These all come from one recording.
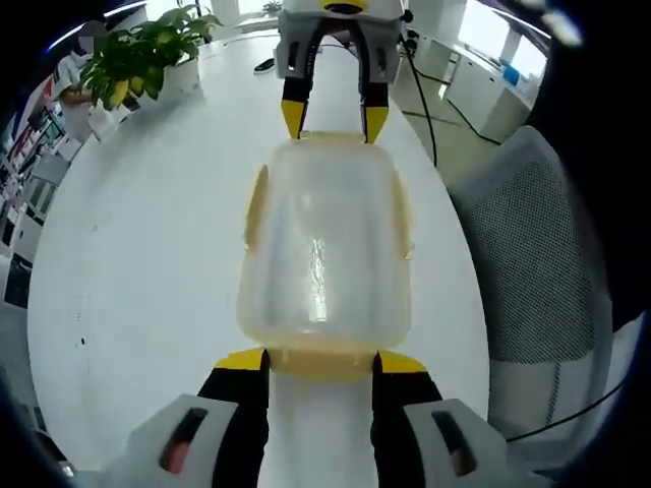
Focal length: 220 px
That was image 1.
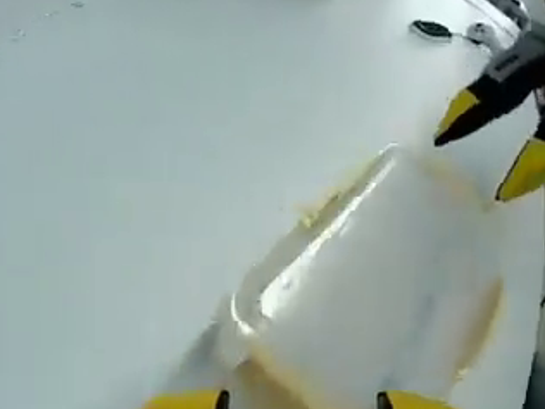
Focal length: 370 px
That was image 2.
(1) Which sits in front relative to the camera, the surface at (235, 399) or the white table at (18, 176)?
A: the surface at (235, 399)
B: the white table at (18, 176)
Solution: A
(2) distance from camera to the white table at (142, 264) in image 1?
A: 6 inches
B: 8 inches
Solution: B
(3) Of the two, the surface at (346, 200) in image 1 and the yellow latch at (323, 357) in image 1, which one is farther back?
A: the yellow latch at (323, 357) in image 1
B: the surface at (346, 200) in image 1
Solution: B
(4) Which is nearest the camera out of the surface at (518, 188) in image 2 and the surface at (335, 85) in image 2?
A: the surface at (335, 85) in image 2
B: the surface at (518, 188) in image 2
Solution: B
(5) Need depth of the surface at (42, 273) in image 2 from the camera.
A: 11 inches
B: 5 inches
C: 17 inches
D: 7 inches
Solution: D
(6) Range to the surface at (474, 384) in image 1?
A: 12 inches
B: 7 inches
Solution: B
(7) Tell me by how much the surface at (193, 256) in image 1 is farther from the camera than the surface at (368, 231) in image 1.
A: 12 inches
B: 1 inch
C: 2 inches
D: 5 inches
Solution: B
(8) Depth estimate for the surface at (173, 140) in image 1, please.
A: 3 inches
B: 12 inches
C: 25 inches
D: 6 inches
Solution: B
